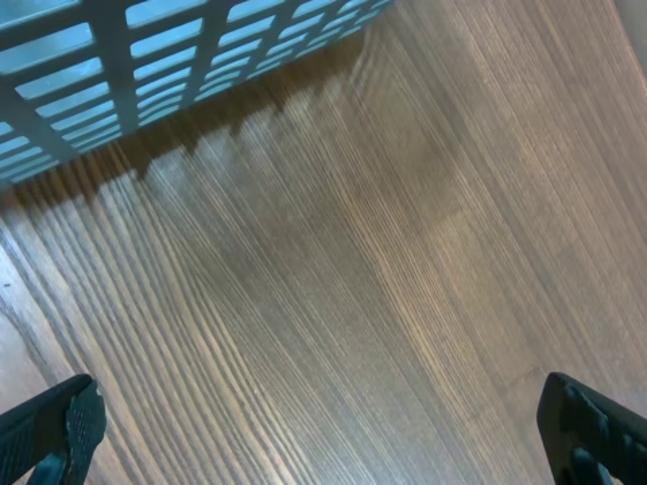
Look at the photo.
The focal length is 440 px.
Give me the range from the camera to the spot at pixel (95, 84). Answer in meters. Number only. 0.163
The spot at pixel (80, 72) is how far from the camera in meters? Number only. 0.146
Which is nearer in depth, the spot at pixel (611, 430) or the spot at pixel (500, 69)? spot at pixel (611, 430)
Guess how far the spot at pixel (360, 138) is from the lens. Answer in meters. Number only. 0.355
what's the real distance the spot at pixel (80, 72) to the spot at pixel (95, 84)
Answer in meters. Number only. 0.018
The spot at pixel (115, 123) and the spot at pixel (99, 23): which is further from the camera? spot at pixel (115, 123)
What's the 3D distance the spot at pixel (99, 23) to the spot at pixel (115, 123) in meters? Number only. 0.117
